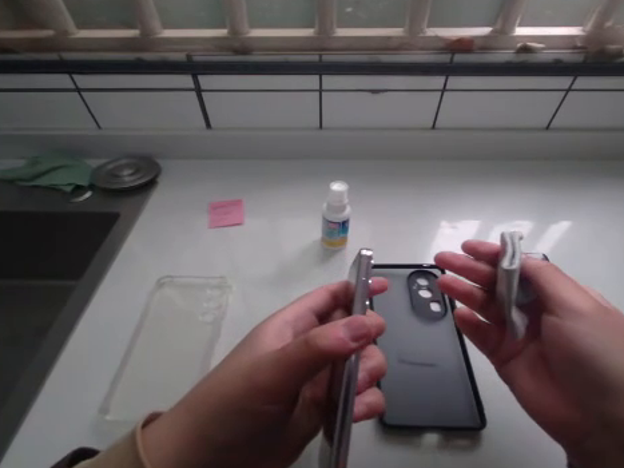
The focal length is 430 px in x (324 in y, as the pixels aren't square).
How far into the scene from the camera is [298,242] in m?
0.490

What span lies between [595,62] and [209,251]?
512mm

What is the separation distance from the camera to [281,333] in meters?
0.290

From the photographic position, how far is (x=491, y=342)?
311 mm

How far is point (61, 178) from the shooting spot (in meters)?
0.543

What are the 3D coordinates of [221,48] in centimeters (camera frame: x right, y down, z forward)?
(-10.4, -27.5, 43.4)

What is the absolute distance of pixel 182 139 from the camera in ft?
1.969

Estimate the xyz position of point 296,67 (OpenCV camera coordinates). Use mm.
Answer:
(-19, -251, 447)

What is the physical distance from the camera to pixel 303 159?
0.574 m

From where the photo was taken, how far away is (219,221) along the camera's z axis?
1.681 ft

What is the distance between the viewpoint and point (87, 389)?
0.389 meters

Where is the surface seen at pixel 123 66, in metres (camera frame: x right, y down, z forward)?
(-0.224, -0.257, 0.459)

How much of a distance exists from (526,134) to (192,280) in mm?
471

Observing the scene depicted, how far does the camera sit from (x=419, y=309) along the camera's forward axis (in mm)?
428

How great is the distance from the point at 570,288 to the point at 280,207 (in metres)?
0.324
